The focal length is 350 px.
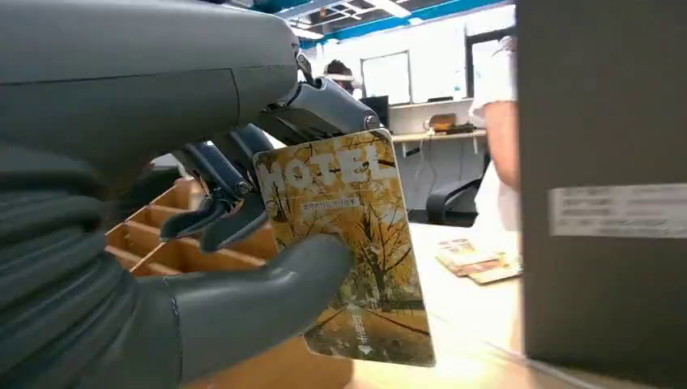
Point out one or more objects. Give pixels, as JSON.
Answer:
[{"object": "card", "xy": [379, 261]}]

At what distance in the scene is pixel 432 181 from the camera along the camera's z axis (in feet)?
9.631

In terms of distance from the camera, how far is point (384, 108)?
10.038ft
